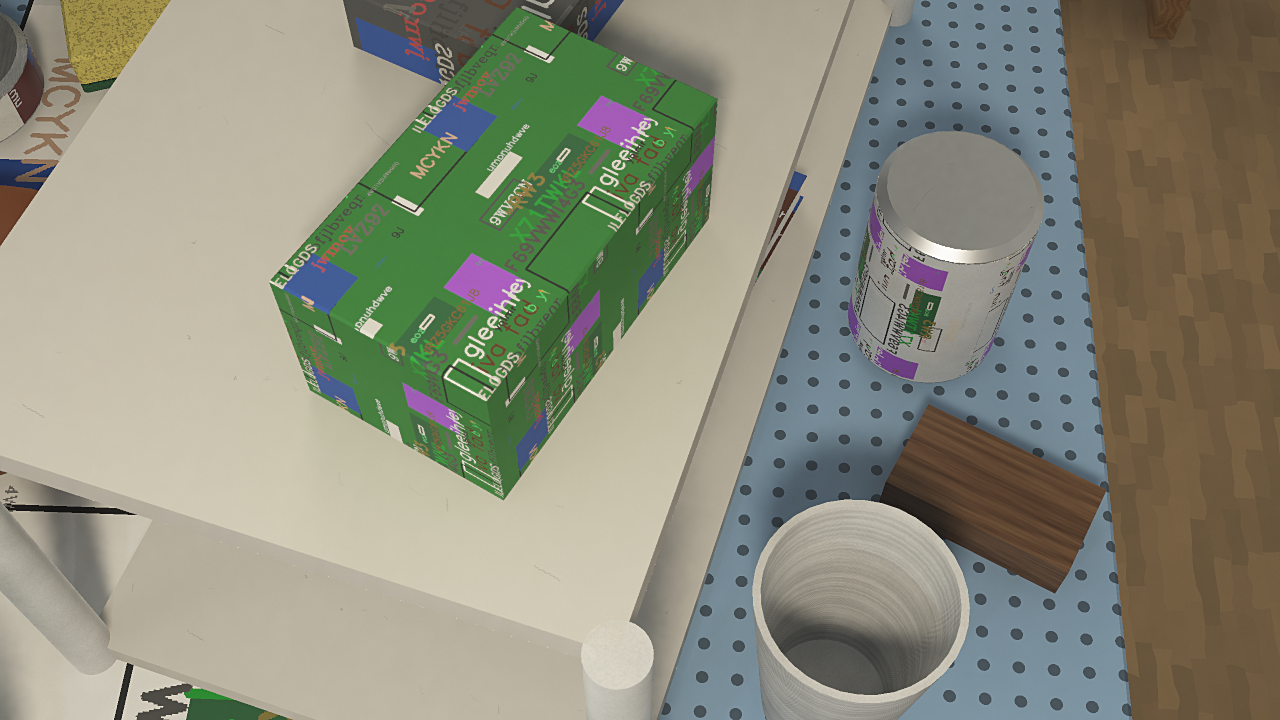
How far is the box at pixel (501, 248) from me, looking through this camera?
=> It's 41.6 centimeters away.
What is the distance between the camera and the cup at pixel (855, 613)?
=> 61.7 centimeters or so.
need distance the cup at pixel (855, 613) to the block at pixel (993, 498)
=> The distance is about 9.1 centimeters.
Who's farther from the camera here, pixel (278, 240) or the can at pixel (942, 254)?
=> The can at pixel (942, 254) is farther.
